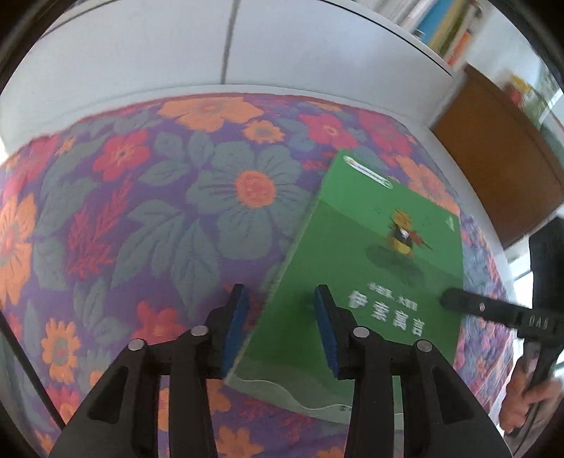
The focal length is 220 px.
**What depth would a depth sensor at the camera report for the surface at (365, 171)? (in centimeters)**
20.7

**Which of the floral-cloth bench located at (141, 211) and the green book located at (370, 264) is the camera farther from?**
green book

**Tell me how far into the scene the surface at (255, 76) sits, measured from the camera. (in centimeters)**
28.7

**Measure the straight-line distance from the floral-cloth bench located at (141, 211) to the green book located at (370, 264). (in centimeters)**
17.9

